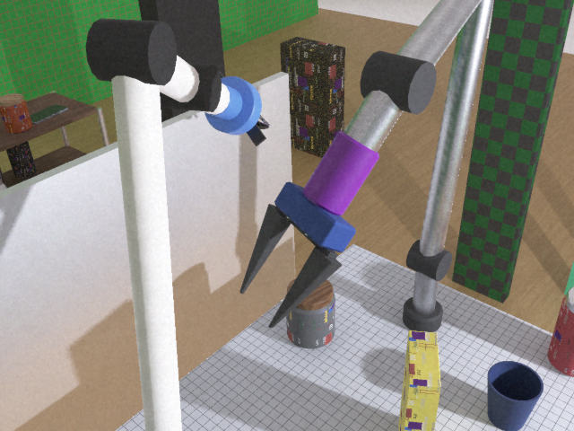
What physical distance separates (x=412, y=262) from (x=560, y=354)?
0.882ft

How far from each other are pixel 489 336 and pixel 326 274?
1.807 ft

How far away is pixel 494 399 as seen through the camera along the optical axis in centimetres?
84.5

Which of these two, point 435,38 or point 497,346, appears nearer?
point 435,38

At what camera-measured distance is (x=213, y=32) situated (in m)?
2.269

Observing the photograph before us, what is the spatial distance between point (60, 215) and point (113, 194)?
9.5 centimetres

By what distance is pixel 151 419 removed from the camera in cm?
69.6

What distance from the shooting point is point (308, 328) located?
3.235 ft

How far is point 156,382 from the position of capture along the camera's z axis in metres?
0.673

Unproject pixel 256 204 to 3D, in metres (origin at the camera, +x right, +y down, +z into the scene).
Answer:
(-0.066, -0.024, 1.260)

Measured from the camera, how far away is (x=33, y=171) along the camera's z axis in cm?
210.9

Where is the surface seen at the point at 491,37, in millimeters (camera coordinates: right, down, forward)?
(681, -595, 1986)

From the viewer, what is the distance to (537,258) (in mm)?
2685

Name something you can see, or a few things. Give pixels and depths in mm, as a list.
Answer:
- cup (513, 387): 892 mm
- box (421, 382): 707 mm
- jar (313, 318): 974 mm

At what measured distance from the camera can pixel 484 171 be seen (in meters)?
2.224

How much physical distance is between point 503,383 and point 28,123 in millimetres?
1626

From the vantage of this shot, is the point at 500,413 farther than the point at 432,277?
No

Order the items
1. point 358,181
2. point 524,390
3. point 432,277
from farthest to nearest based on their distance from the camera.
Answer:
1. point 432,277
2. point 524,390
3. point 358,181
